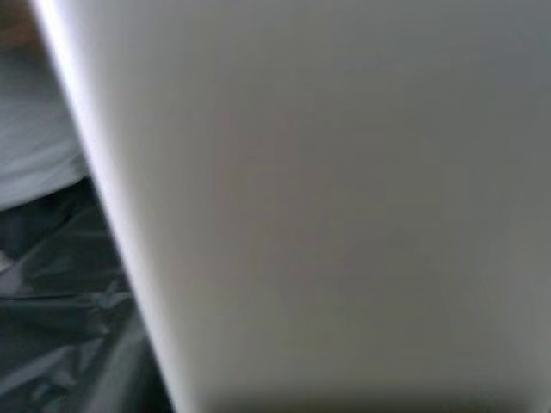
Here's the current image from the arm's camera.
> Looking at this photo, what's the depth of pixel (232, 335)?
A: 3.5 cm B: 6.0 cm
B: 6.0 cm
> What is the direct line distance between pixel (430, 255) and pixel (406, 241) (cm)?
0.4 cm
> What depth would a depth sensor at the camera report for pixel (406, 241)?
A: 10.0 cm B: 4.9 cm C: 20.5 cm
B: 4.9 cm
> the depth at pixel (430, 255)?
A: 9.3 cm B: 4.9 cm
B: 4.9 cm
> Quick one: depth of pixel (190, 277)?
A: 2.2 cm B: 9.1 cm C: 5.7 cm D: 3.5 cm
C: 5.7 cm
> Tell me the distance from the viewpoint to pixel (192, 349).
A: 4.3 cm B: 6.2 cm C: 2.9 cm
B: 6.2 cm
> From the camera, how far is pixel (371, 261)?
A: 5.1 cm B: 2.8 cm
A: 5.1 cm
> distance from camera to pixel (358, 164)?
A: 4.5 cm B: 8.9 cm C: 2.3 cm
A: 4.5 cm
